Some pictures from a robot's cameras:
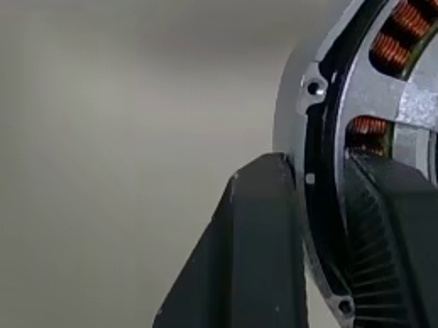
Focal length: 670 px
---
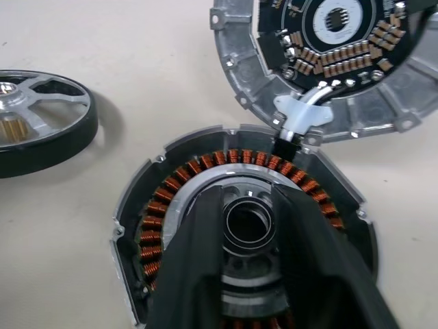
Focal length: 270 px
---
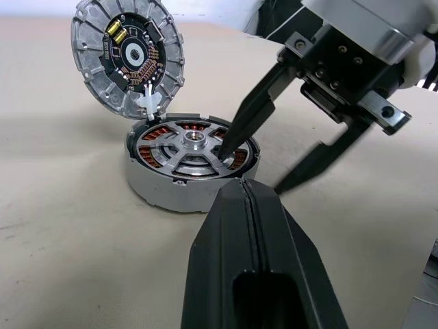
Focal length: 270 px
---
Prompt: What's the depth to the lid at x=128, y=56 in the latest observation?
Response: roughly 194 millimeters

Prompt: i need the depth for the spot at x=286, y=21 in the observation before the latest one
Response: roughly 105 millimeters

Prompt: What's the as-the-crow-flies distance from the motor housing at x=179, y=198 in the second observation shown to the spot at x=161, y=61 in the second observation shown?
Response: roughly 127 millimeters

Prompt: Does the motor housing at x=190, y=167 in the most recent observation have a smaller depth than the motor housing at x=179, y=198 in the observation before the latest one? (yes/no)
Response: no

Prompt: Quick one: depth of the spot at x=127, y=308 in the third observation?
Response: roughly 115 millimeters

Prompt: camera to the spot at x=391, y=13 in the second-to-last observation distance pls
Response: roughly 90 millimeters

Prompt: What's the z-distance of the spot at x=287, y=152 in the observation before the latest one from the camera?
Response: roughly 123 millimeters

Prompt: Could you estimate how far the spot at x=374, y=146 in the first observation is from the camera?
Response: roughly 96 millimeters

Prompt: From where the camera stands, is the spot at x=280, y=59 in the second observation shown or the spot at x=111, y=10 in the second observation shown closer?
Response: the spot at x=280, y=59 in the second observation shown

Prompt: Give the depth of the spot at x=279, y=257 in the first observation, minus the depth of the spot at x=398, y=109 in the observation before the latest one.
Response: -29 millimeters

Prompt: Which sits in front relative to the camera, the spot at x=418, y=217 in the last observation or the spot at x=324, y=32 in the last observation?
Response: the spot at x=324, y=32 in the last observation

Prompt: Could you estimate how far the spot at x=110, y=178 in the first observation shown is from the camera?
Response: roughly 162 millimeters

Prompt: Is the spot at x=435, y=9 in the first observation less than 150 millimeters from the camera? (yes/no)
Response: yes

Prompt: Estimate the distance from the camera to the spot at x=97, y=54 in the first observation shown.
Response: roughly 167 millimeters

